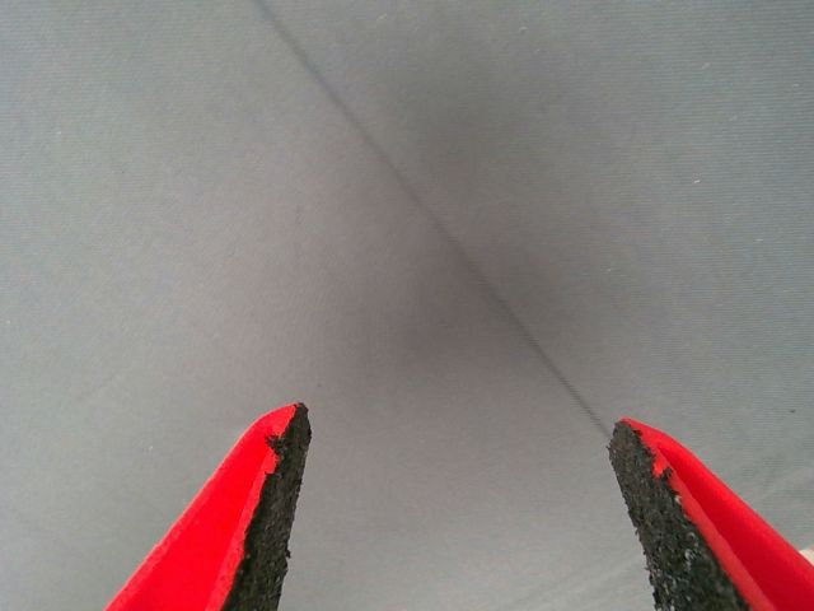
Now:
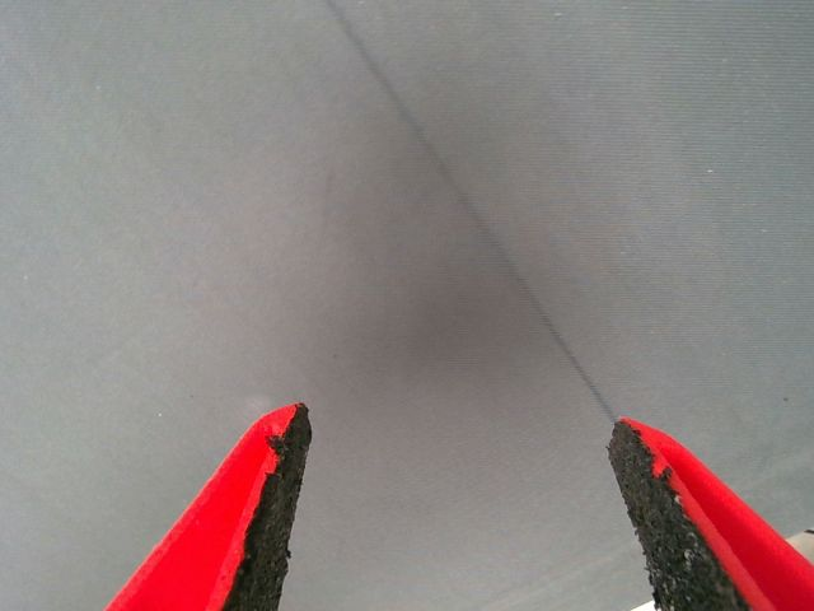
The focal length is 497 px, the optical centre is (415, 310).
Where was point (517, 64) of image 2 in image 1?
[483, 83]
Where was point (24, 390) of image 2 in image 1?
[18, 428]
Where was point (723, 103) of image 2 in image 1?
[708, 110]
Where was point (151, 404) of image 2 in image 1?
[142, 437]
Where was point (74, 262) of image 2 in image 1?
[53, 305]
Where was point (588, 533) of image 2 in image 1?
[590, 550]
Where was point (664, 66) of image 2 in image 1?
[642, 75]
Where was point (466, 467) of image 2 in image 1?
[459, 489]
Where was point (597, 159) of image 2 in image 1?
[575, 176]
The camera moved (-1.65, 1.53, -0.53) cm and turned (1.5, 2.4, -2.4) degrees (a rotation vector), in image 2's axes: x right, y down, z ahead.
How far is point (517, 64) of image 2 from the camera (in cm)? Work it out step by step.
Match in image 1: (483, 83)
Lens distortion: small
Corrected for the turn = (483, 83) rotated by (-1.5, -2.4, 2.4) degrees = (470, 102)
Shift in x = 470 - 517 = -47 px
Pixels from centre = 470 - 415 = 55 px
Depth = (focal length * move right - pixels from centre * move ahead) / shift = (497 * (-1.65) - 55 * (-0.53)) / (-47) = (-820.05 - (-29.15)) / (-47) = -790.9 / (-47) = 16.8 cm
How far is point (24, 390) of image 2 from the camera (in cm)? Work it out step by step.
Match in image 1: (18, 428)
Lens distortion: small
Corrected for the turn = (18, 428) rotated by (-1.5, -2.4, 2.4) degrees = (-25, 428)
Shift in x = -25 - 24 = -49 px
Pixels from centre = -25 - 415 = -440 px
Depth = (focal length * move right - pixels from centre * move ahead) / shift = (497 * (-1.65) - (-440) * (-0.53)) / (-49) = (-820.05 - 233.2) / (-49) = -1053.25 / (-49) = 21.5 cm
